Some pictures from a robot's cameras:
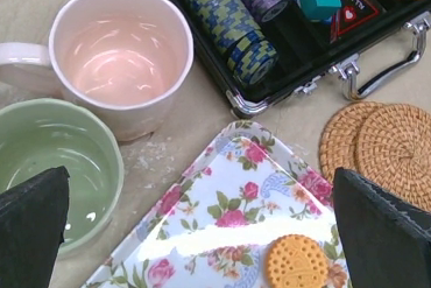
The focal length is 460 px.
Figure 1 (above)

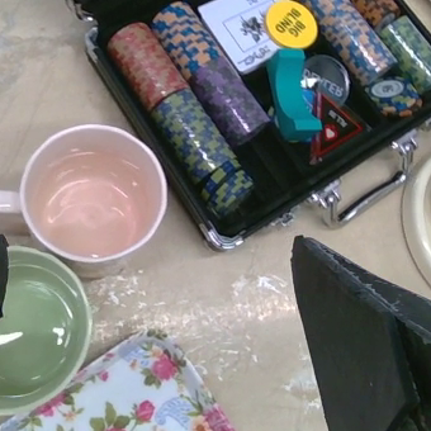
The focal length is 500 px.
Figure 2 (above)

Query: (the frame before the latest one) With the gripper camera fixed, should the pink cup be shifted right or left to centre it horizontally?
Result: right
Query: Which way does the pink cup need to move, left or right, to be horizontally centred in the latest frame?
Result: right
